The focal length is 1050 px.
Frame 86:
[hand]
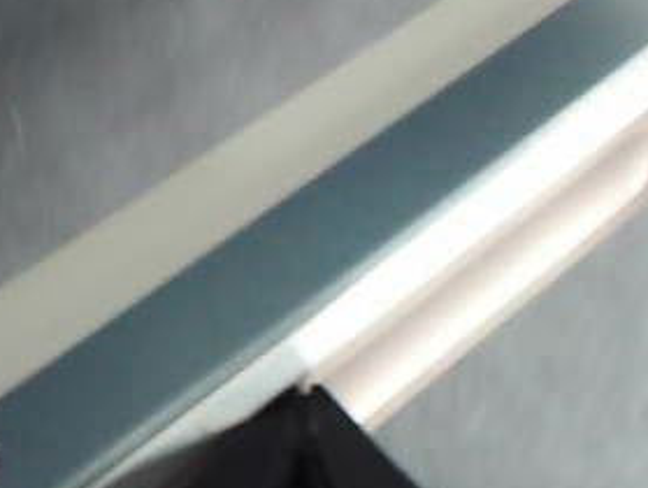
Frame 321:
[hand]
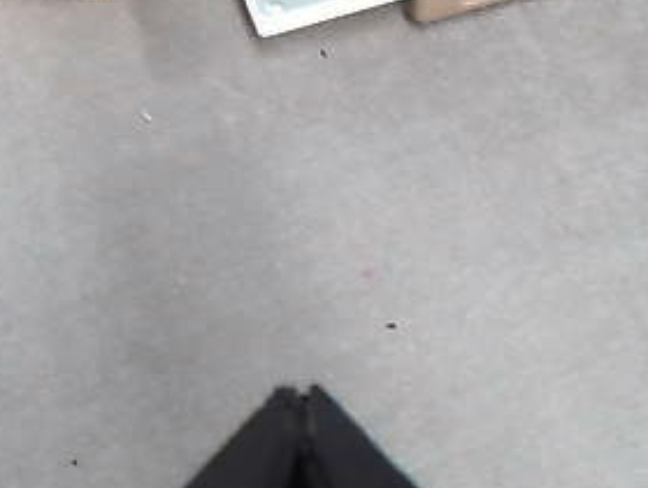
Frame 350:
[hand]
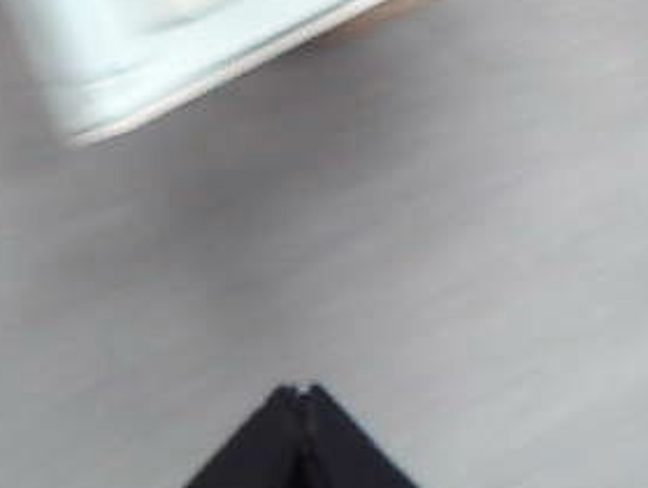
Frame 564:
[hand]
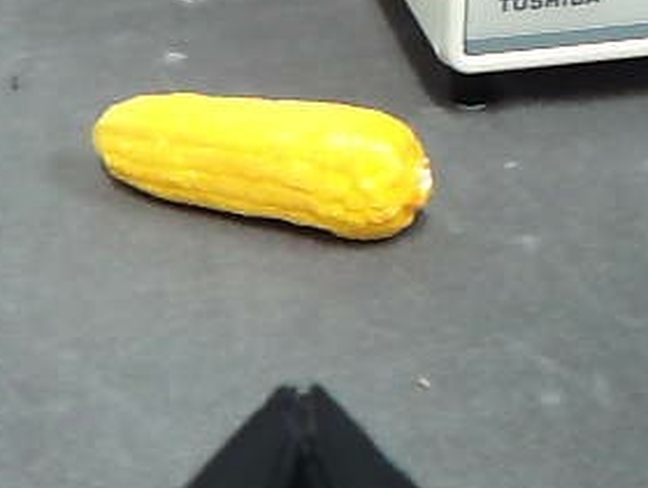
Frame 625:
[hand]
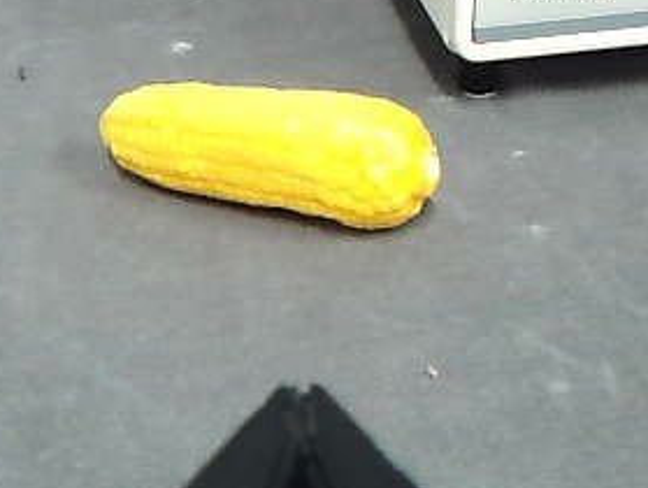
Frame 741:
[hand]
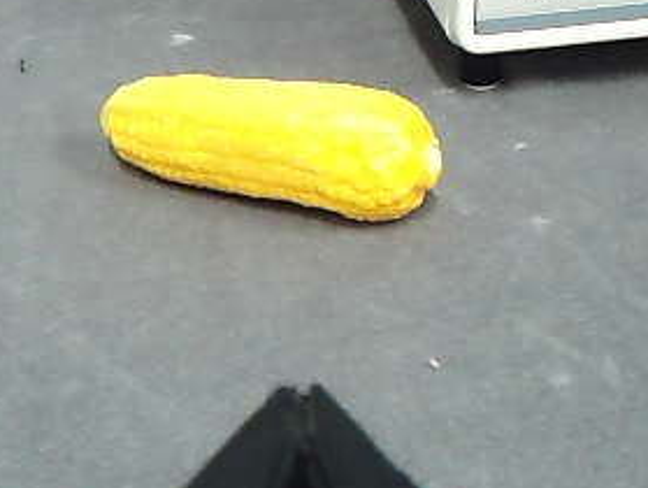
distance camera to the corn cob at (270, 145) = 36.2 centimeters.
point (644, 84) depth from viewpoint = 44.8 centimeters.
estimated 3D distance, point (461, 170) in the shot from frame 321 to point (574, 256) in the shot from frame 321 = 6.0 centimeters.
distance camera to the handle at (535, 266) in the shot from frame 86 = 17.5 centimeters.
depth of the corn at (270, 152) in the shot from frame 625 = 36.3 centimeters.
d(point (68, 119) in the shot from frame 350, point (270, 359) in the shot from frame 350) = 10.5 centimeters.
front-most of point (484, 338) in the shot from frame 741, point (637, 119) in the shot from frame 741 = Point (484, 338) in the shot from frame 741.
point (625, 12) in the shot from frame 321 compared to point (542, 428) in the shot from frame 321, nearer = Point (542, 428) in the shot from frame 321.
